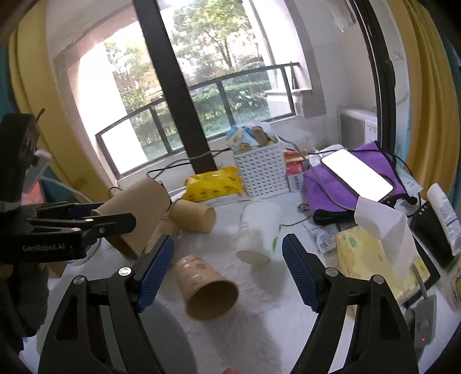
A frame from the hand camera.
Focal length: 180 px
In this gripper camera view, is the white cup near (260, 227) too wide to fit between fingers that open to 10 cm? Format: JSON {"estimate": false}
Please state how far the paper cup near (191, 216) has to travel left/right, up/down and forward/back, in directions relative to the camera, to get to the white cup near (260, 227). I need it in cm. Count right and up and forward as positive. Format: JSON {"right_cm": 11.2, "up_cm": -0.1, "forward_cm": -9.3}
